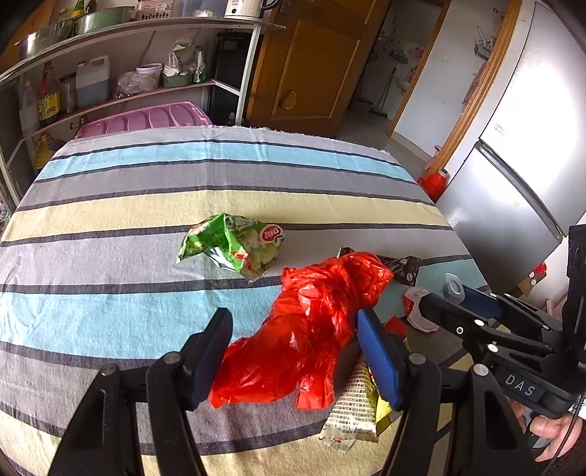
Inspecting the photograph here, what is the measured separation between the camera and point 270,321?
0.331ft

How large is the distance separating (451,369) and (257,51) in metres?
1.207

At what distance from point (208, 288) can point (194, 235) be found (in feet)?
0.123

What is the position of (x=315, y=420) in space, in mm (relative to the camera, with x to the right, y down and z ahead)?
(13, 104, 104)

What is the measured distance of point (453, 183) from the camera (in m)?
0.687

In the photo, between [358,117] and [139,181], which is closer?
[139,181]

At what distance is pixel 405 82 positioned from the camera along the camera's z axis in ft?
8.815

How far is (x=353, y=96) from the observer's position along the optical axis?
256.9 centimetres

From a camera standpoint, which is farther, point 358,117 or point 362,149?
point 358,117

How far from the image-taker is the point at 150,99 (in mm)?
784

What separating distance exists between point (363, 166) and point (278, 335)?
298 millimetres

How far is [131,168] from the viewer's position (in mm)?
205

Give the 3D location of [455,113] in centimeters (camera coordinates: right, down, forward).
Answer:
(156.5, -124.0, 163.7)

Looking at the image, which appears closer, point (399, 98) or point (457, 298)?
point (457, 298)

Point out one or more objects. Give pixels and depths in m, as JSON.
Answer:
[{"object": "red plastic bag", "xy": [316, 320], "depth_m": 0.101}, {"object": "green snack bag", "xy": [232, 244], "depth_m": 0.127}]

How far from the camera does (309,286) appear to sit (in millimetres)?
106

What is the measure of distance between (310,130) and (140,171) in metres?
1.391

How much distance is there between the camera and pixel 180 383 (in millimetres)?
60
